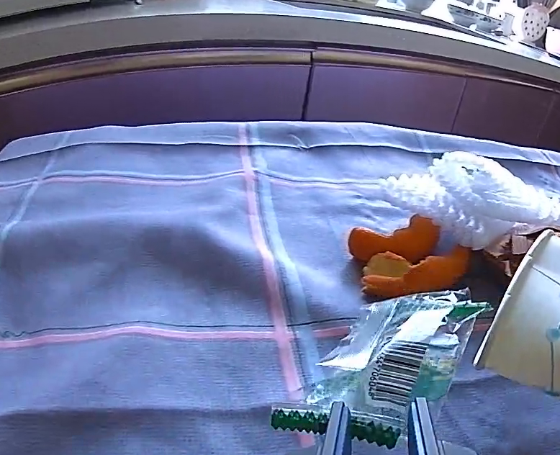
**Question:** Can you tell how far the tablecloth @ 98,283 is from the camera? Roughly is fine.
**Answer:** 219 mm.

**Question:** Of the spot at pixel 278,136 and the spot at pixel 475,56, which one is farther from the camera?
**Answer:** The spot at pixel 475,56.

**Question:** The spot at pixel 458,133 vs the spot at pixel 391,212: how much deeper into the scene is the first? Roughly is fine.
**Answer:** 544 mm.

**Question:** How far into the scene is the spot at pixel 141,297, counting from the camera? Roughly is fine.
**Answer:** 214 mm.

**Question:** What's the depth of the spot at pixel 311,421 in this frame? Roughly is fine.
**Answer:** 128 mm.

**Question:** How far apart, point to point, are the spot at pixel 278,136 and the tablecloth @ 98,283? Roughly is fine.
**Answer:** 226 mm.

